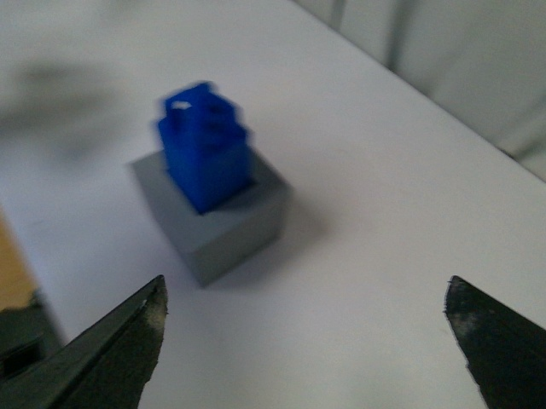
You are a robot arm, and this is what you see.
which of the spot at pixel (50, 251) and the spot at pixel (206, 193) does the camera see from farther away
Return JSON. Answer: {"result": "spot at pixel (50, 251)"}
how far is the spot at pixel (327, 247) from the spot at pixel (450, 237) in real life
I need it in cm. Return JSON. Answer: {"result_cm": 13.8}
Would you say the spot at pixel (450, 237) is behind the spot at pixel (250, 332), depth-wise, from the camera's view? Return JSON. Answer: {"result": true}
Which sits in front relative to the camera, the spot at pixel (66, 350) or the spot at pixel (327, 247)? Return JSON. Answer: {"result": "spot at pixel (66, 350)"}
